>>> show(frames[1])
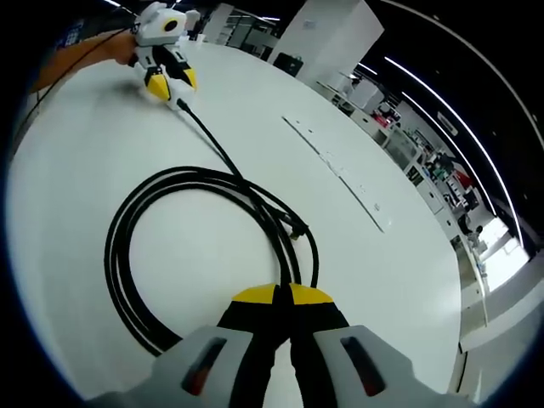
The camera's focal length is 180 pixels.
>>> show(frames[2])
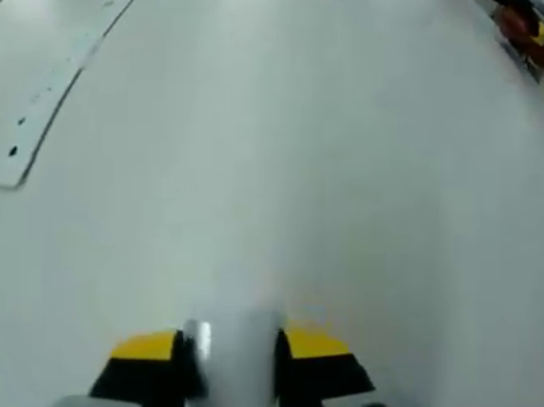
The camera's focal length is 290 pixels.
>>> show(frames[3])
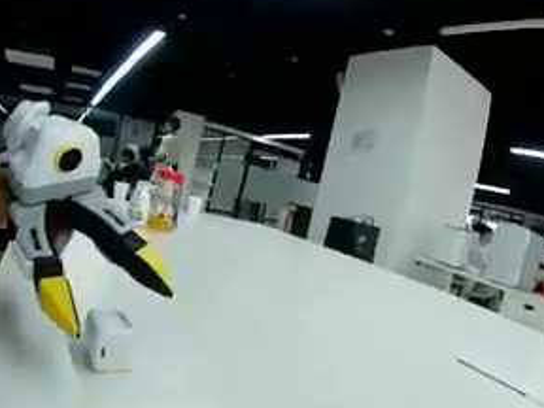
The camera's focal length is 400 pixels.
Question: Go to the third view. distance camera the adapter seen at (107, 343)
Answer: 26.7 cm.

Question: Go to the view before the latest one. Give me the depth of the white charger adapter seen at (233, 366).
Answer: 8.9 cm.

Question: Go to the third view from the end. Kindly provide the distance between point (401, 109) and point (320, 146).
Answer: 736.4 cm.

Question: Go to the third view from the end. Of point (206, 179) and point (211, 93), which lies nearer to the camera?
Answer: Point (206, 179).

